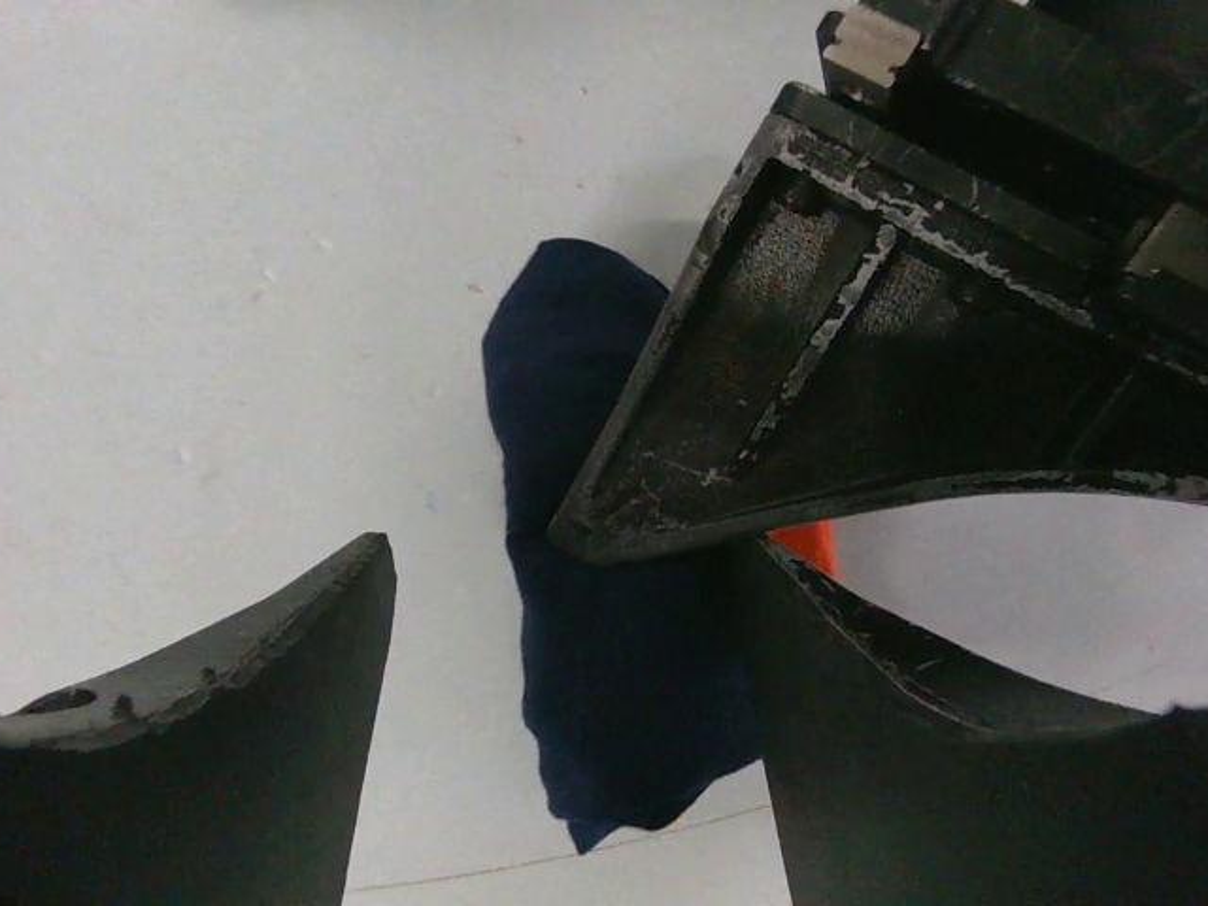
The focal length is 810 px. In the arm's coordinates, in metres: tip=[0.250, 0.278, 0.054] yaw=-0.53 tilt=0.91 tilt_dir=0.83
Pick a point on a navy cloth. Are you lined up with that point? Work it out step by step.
Navy cloth: at (610, 642)
Where the gripper would land, going straight down: (517, 530)
Gap right in the image: about 0.008 m
Gap up in the image: about -0.016 m
Image right, in the arm's axes = (cos(yaw), sin(yaw)) = (cos(-0.53), sin(-0.53)) = (0.863, -0.506)
Image up, in the arm's axes = (-sin(yaw), cos(yaw)) = (0.506, 0.863)
Move = gap right * image right + gap up * image up = 0.008 * (0.863, -0.506) + (-0.016) * (0.506, 0.863) = (-0.001, -0.018) m
Goal = tip + move = (0.250, 0.278) + (-0.001, -0.018) = (0.249, 0.260) m
Distance to move = sqrt((-0.001)^2 + (-0.018)^2) = 0.018 m
Lined up (within 0.02 m)? 0.018 < 0.02, so yes
